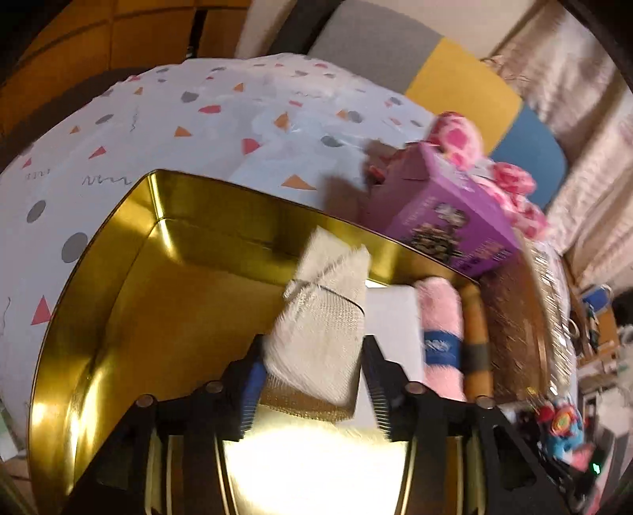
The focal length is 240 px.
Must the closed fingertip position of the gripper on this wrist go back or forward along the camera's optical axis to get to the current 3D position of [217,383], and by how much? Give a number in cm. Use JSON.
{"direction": "back", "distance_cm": 5.4}

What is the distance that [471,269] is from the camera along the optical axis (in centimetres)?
18.7

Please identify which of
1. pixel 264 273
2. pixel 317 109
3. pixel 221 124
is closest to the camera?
pixel 264 273

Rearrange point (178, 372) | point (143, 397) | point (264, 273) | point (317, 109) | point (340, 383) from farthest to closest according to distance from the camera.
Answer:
point (317, 109)
point (264, 273)
point (178, 372)
point (340, 383)
point (143, 397)

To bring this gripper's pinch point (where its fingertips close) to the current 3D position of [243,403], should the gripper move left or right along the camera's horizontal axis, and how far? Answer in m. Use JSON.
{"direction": "left", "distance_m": 0.024}

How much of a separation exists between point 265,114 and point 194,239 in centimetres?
21.5

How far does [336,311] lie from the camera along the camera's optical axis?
117 mm

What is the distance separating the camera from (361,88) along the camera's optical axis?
45.8 cm

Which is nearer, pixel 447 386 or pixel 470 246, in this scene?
pixel 447 386

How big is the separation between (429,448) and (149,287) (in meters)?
0.176

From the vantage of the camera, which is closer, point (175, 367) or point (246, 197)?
point (175, 367)

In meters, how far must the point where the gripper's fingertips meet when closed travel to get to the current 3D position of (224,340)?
0.059

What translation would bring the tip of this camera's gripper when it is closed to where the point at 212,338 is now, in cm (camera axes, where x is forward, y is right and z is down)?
(1.2, -6.5, 0.5)

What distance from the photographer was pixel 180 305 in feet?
0.471

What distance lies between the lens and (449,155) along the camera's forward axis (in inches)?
8.25

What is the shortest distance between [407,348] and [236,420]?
0.392 ft

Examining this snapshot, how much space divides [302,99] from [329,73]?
0.923 ft

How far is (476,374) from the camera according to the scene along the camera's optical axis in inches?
5.96

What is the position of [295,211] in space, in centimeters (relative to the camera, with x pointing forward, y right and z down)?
(15.4, -1.2, -4.2)

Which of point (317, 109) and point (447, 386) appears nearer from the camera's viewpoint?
point (447, 386)

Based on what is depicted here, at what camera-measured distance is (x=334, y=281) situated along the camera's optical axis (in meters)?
0.130

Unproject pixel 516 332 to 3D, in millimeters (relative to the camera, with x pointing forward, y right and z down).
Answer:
(147, 169, 47)

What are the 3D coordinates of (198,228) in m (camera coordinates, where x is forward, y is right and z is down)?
(0.170, -0.089, -0.037)

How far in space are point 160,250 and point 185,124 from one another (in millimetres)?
191

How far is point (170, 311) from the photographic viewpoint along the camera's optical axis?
139mm

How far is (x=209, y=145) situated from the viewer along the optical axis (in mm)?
222

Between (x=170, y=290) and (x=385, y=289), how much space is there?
0.503ft
